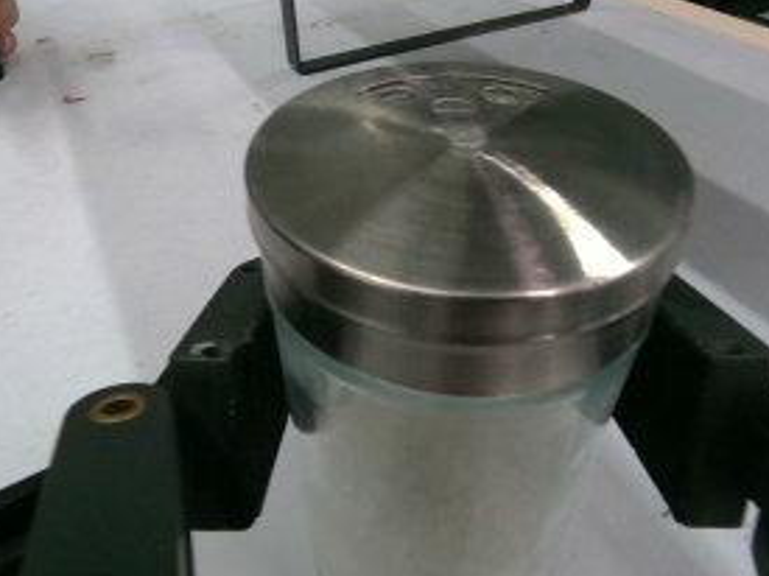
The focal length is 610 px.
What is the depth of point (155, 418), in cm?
6.6
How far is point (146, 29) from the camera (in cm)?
37.9
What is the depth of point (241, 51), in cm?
35.0
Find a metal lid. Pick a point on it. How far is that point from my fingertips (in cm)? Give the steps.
Where the fingertips would meet: at (439, 307), depth ≈ 11.2 cm
Metal lid: at (471, 191), depth ≈ 6.3 cm
Forward = object depth − fingertip depth = 6.3 − 11.2 = -4.9 cm
Right of the fingertips ≈ -0.1 cm
Down from the fingertips ≈ -1.6 cm
Distance = √(forward² + right² + down²) = √((-4.9)² + (-0.1)² + (-1.6)²) = 5.2 cm
